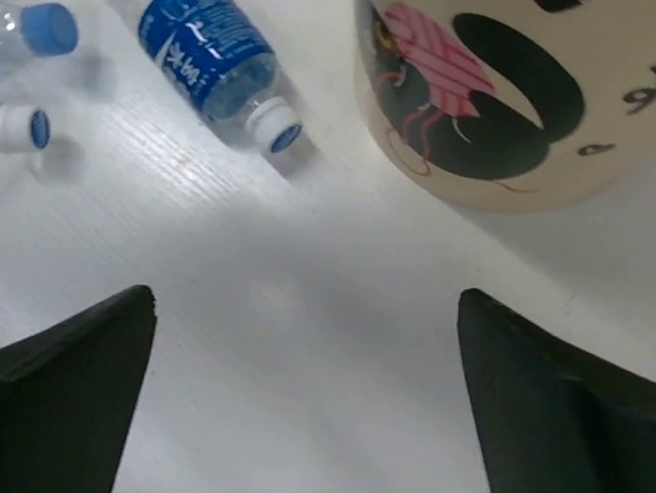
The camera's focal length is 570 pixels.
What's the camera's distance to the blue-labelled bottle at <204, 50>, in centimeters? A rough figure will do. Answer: 33 cm.
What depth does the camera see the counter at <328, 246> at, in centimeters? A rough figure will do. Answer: 37 cm.
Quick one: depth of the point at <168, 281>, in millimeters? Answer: 368 mm.
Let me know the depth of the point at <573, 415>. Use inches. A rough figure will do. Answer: 3 in.
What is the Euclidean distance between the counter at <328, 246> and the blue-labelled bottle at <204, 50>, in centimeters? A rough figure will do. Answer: 14 cm.
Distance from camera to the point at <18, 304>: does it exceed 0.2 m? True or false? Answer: True.
